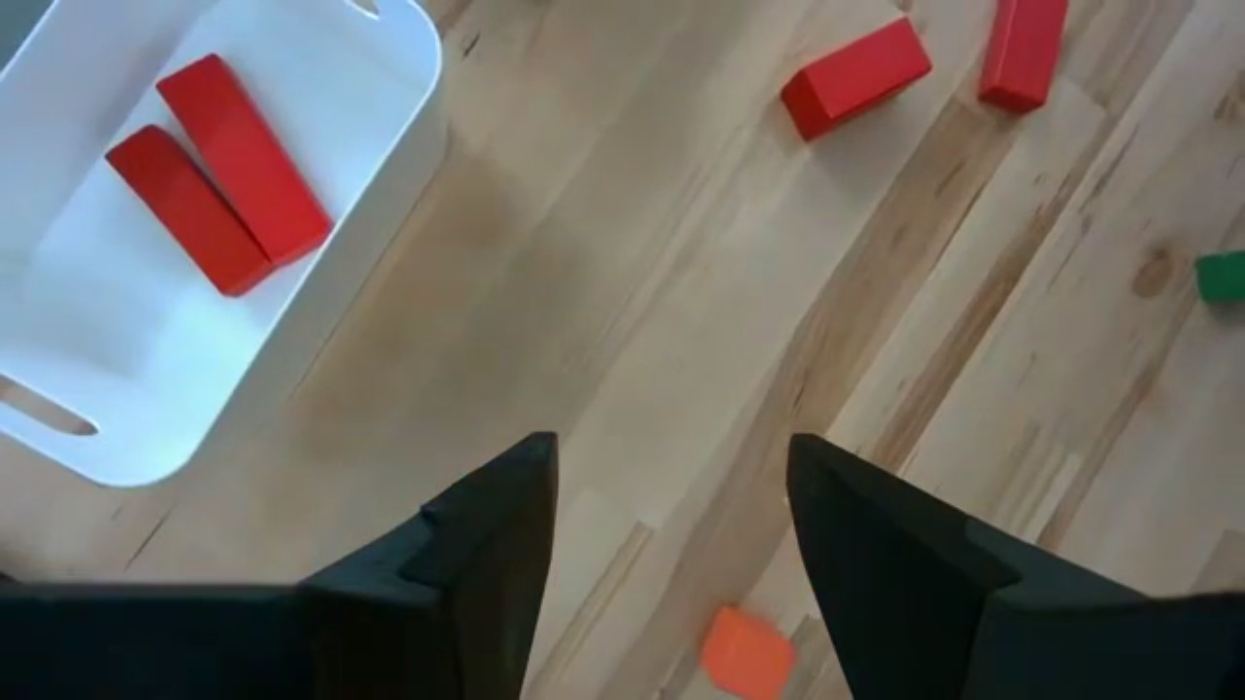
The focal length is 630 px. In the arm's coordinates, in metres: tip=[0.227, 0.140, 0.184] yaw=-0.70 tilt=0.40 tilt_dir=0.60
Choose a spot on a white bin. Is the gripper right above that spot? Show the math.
White bin: pixel (170, 360)
Spot straight below the gripper: (602, 412)
Gap right in the image ~ -0.194 m
Gap up in the image ~ 0.024 m
Image right, in the arm's axes = (cos(yaw), sin(yaw)) = (cos(-0.70), sin(-0.70)) = (0.765, -0.644)
Image up, in the arm's axes = (-sin(yaw), cos(yaw)) = (0.644, 0.765)
Move = gap right * image right + gap up * image up = -0.194 * (0.765, -0.644) + 0.024 * (0.644, 0.765) = (-0.133, 0.143) m
Goal = tip + move = (0.227, 0.140) + (-0.133, 0.143) = (0.094, 0.283) m
Distance to move = sqrt((-0.133)**2 + 0.143**2) = 0.195 m
Lined up (within 0.02 m)? 0.195 >= 0.02, so no
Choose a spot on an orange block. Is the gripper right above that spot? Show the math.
Orange block: pixel (746, 652)
Spot straight below the gripper: (602, 412)
Gap right in the image ~ 0.065 m
Gap up in the image ~ -0.110 m
Image right, in the arm's axes = (cos(yaw), sin(yaw)) = (cos(-0.70), sin(-0.70)) = (0.765, -0.644)
Image up, in the arm's axes = (-sin(yaw), cos(yaw)) = (0.644, 0.765)
Move = gap right * image right + gap up * image up = 0.065 * (0.765, -0.644) + (-0.110) * (0.644, 0.765) = (-0.021, -0.126) m
Goal = tip + move = (0.227, 0.140) + (-0.021, -0.126) = (0.206, 0.014) m
Distance to move = sqrt((-0.021)**2 + (-0.126)**2) = 0.128 m
Lined up (within 0.02 m)? 0.128 >= 0.02, so no
